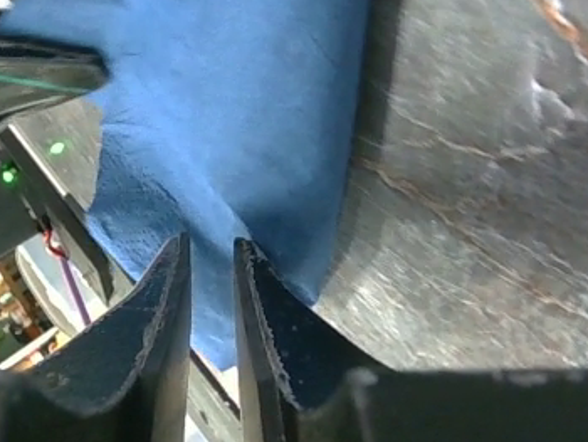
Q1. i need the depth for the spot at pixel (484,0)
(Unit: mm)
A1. around 82 mm

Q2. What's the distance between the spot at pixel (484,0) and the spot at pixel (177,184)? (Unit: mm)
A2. around 100 mm

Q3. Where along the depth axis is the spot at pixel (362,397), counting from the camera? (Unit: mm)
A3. around 37 mm

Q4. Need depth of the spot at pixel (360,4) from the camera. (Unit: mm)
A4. around 94 mm

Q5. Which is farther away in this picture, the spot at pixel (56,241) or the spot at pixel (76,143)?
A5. the spot at pixel (56,241)

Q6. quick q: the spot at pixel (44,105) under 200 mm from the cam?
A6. yes

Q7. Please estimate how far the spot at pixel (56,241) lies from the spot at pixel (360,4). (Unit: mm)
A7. around 422 mm

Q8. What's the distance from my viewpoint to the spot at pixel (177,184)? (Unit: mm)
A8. around 165 mm

